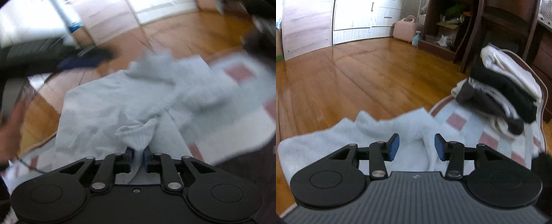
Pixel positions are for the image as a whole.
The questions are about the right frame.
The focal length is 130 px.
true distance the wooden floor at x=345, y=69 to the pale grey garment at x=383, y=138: 0.430 m
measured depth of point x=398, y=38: 1.154 m
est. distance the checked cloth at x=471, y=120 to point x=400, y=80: 0.319 m
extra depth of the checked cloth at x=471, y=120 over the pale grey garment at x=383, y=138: 0.112 m
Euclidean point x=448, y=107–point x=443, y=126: 0.095 m
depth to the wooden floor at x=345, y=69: 0.526 m
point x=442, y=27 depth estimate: 0.958 m
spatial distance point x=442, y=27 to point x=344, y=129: 1.095 m
